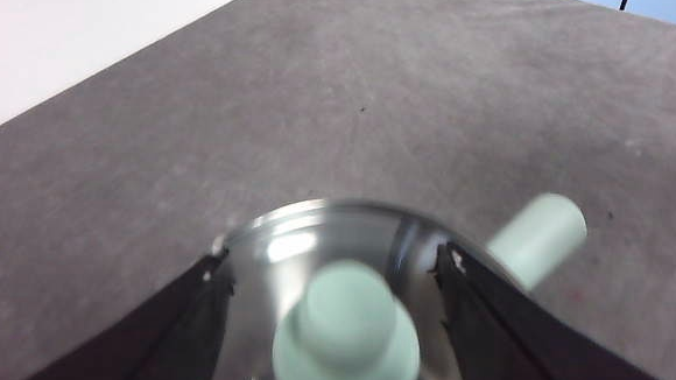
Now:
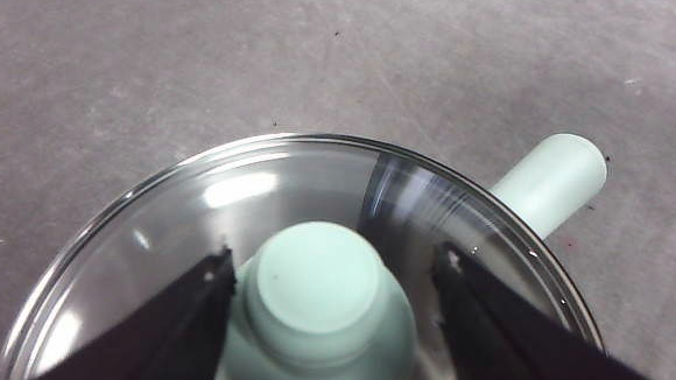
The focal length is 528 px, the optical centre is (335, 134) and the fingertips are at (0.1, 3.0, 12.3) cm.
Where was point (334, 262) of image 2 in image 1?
[360, 292]
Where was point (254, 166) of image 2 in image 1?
[300, 228]
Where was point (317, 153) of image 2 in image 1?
[348, 217]
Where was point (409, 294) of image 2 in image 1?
[417, 326]
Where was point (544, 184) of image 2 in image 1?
[532, 239]
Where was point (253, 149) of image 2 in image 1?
[294, 214]
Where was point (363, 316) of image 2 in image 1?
[381, 331]
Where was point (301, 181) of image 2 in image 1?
[336, 239]
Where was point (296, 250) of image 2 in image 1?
[334, 284]
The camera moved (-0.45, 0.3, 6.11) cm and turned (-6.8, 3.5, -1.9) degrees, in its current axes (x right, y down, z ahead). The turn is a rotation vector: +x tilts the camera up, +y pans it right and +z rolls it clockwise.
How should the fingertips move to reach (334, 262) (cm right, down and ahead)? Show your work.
In image 1: (360, 292)
Lens distortion: small
Corrected for the turn = (360, 292) rotated by (6.8, -3.5, 1.9) degrees = (323, 226)
Shift in y = 226 - 262 = -36 px
Pixels from centre = 226 - 134 = 92 px
Depth = (focal length × move down - pixels from centre × move ahead) / shift = (528 × 0.3 - 92 × 6.11) / (-36) = (158.4 - 562.12) / (-36) = -403.72 / (-36) = 11.2 cm
Right of the camera = (x - centre x) × depth / focal length = (334 - 335) × 11.2 / 528 = 0.0 cm
Down from the camera = (y - centre y) × depth / focal length = (262 - 134) × 11.2 / 528 = 2.7 cm
From the fingertips = (right, down, depth) - fingertips = (0.0, 2.7, 11.2) - (0.1, 3.0, 12.3) = (-0.1, -0.3, -1.1) cm
Between the fingers? yes
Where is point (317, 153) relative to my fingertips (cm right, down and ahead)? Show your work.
In image 1: (348, 217)
Lens distortion: small
Corrected for the turn = (348, 217) rotated by (6.8, -3.5, 1.9) degrees = (314, 154)
Shift in x = 314 - 317 = -3 px, too small to triangulate
Depth by eye ≈ 19.5 cm
Right of the camera = (x - centre x) × depth / focal length = (317 - 335) × 19.5 / 528 = -0.7 cm
Down from the camera = (y - centre y) × depth / focal length = (153 - 134) × 19.5 / 528 = 0.7 cm
From the fingertips = (right, down, depth) - fingertips = (-0.7, 0.7, 19.5) - (0.1, 3.0, 12.3) = (-0.8, -2.3, 7.2) cm
Between the fingers? no
